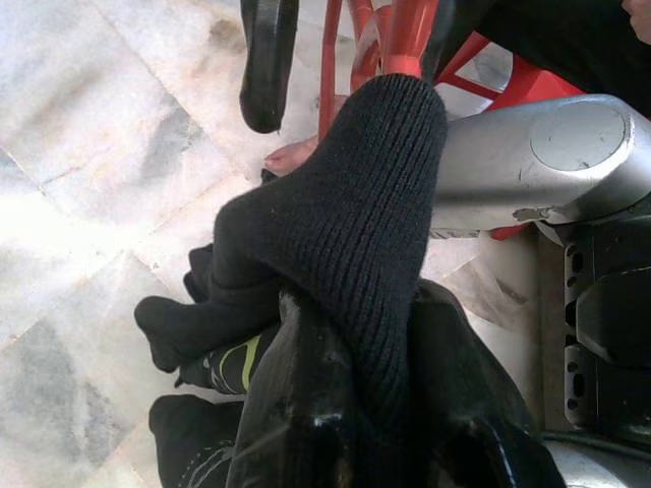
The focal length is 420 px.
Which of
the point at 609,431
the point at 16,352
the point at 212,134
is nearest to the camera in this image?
the point at 609,431

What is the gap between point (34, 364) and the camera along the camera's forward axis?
692 millimetres

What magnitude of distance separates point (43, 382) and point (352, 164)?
2.693 ft

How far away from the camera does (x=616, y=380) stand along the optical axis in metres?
0.222

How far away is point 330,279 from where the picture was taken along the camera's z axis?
0.064 meters

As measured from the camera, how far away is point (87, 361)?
71.7cm

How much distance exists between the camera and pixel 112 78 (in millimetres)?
867

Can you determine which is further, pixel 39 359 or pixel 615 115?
pixel 39 359

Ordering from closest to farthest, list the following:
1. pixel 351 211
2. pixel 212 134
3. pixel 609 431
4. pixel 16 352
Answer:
pixel 351 211 < pixel 609 431 < pixel 16 352 < pixel 212 134

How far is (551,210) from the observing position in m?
0.275

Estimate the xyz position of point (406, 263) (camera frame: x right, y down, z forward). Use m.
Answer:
(0.013, 0.003, 0.068)

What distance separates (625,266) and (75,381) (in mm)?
795

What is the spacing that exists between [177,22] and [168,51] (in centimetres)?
8.5

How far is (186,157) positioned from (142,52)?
0.866ft

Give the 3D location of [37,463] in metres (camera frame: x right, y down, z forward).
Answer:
(-0.466, 0.346, 0.658)

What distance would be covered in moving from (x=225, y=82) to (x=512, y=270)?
85.8cm

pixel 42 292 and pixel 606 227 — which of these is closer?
pixel 606 227

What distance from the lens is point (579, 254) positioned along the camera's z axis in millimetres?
270

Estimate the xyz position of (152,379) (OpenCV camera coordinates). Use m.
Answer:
(-0.320, 0.242, 0.741)

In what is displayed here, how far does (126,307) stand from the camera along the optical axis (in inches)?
29.85

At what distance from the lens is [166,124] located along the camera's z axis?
879 millimetres

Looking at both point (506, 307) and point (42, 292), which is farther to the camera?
point (506, 307)

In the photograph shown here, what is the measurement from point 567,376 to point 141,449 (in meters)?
0.703
